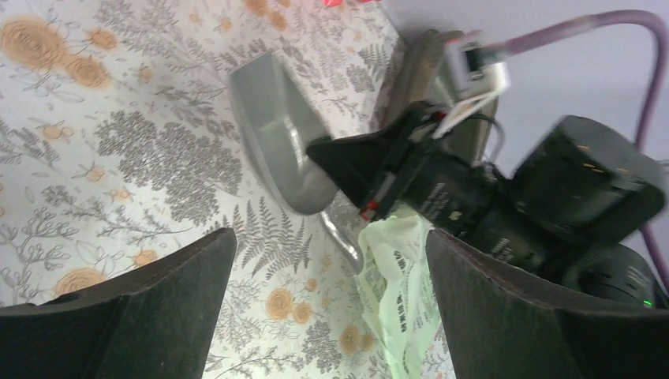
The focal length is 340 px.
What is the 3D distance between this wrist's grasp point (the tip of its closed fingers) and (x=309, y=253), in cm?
34.1

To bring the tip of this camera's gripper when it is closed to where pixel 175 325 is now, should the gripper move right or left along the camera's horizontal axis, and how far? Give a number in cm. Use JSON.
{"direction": "left", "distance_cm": 4.3}

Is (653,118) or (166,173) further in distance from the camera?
(653,118)

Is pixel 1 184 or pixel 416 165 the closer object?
pixel 416 165

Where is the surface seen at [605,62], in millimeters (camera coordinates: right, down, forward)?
(536, -259, 666)

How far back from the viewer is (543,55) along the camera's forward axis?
2.261ft

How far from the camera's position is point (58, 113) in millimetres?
299

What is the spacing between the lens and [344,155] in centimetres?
29.9

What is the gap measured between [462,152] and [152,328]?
758mm

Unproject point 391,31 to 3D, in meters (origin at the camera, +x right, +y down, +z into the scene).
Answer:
(0.114, -0.334, 0.695)

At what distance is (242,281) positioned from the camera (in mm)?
405

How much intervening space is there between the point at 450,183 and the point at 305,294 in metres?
0.29

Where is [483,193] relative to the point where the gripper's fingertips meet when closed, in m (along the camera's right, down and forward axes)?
(0.107, -0.018, 0.092)

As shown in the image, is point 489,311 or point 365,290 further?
point 365,290

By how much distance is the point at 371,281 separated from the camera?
0.40m

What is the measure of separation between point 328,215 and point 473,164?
0.941 ft

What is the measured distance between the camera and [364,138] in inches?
11.12

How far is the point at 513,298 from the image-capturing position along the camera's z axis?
0.257ft

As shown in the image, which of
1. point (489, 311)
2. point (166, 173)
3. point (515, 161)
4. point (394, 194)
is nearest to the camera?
point (489, 311)

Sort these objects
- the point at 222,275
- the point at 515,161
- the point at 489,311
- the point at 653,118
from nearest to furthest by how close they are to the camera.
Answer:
1. the point at 489,311
2. the point at 222,275
3. the point at 653,118
4. the point at 515,161

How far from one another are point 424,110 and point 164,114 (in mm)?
278

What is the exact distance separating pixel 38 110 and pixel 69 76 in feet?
0.14

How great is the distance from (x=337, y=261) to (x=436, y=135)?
0.33 meters

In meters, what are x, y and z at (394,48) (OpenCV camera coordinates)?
(0.118, -0.296, 0.691)

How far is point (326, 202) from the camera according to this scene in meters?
0.31

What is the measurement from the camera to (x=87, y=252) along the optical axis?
303 mm

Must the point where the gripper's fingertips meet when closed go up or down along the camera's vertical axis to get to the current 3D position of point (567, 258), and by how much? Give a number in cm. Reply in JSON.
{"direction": "down", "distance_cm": 2.4}
